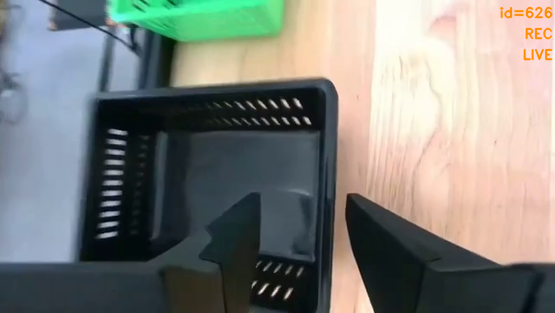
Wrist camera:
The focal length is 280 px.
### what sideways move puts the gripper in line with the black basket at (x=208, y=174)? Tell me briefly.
6.1 cm to the left.

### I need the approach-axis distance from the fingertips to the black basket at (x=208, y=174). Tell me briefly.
Around 8.5 cm to go.

